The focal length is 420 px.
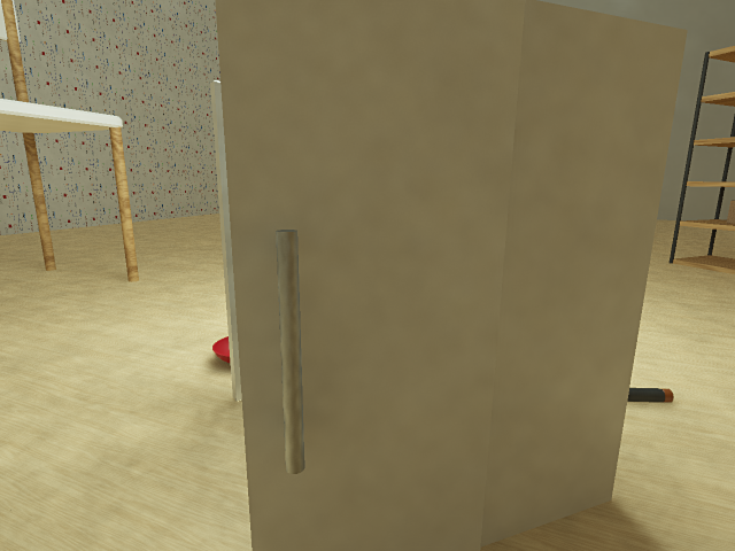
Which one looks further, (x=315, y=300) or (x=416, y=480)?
(x=416, y=480)

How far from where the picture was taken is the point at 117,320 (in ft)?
2.927

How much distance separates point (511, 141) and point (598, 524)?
1.132 ft

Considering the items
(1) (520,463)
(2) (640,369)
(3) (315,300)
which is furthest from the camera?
(2) (640,369)

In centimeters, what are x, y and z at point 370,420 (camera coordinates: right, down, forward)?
(0.2, 9.9, 28.4)

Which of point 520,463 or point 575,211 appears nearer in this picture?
point 575,211

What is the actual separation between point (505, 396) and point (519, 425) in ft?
0.107

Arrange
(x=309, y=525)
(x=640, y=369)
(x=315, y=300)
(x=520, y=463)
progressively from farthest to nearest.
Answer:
(x=640, y=369)
(x=520, y=463)
(x=309, y=525)
(x=315, y=300)

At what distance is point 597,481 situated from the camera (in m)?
0.387

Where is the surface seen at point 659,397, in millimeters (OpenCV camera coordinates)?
(399, 167, 570)

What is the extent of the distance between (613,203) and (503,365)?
150 mm

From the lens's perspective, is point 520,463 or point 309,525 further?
point 520,463

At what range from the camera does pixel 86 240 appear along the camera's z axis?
2.021 metres

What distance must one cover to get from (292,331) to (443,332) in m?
0.112

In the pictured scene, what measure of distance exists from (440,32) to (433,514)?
0.329 m

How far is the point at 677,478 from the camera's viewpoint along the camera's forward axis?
43.1 centimetres

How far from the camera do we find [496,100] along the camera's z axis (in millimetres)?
256

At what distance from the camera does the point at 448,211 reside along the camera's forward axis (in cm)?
26.4

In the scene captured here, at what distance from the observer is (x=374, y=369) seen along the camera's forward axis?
276 millimetres

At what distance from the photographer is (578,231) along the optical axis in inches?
12.31

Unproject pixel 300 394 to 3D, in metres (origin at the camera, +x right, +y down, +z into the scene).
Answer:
(-0.037, 0.065, 0.230)

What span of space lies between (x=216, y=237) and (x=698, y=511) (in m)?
2.132

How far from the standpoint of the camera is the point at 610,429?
37.7cm
